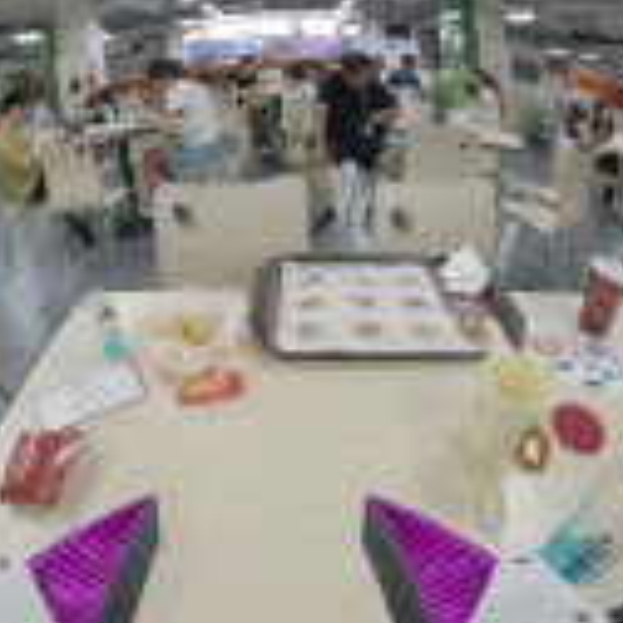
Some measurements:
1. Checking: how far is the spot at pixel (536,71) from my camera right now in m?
5.62 m
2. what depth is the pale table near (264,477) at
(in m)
0.43 m
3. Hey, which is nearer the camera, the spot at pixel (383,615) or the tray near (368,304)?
the spot at pixel (383,615)
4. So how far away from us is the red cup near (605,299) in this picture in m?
0.60 m
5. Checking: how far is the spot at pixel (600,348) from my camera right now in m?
0.62 m
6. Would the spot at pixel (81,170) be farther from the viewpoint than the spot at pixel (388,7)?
no
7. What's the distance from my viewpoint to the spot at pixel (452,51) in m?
5.75 m
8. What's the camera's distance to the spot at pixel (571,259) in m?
2.59 m
